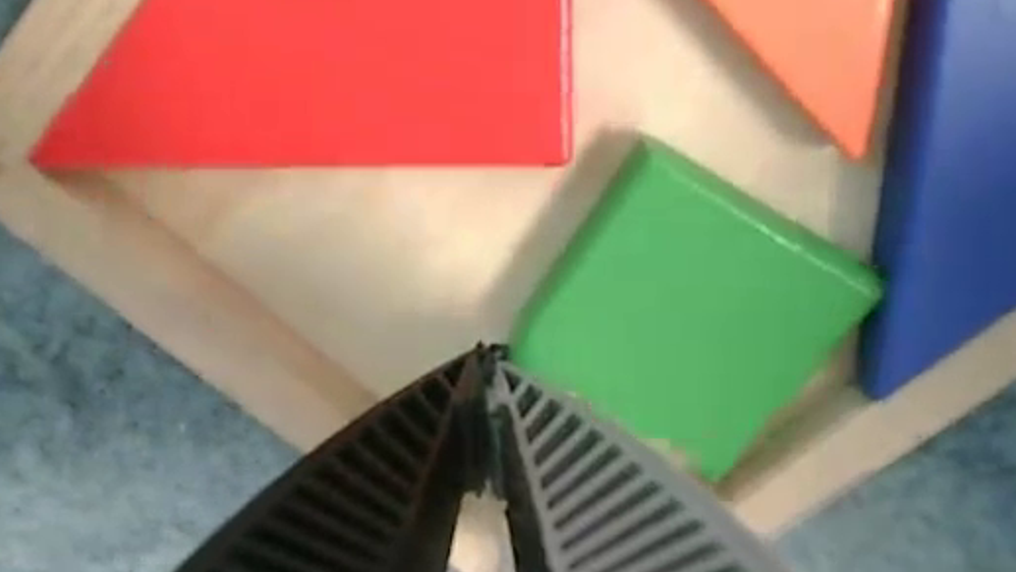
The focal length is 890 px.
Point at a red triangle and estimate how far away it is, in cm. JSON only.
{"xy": [358, 8], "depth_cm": 10.5}
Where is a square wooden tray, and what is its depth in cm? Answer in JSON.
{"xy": [309, 289], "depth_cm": 12.7}
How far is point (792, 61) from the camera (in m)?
0.105
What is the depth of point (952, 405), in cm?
12.0
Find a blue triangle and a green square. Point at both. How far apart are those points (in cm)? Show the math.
Blue triangle: pixel (1013, 175), depth ≈ 10.5 cm
Green square: pixel (694, 307), depth ≈ 11.6 cm
Offset in the image plane ≈ 3.9 cm
Depth offset = 11.6 − 10.5 = 1.1 cm
Distance = √(offset in the image plane² + depth offset²) = √(3.9² + 1.1²) = 4.1 cm
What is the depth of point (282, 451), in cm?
14.2
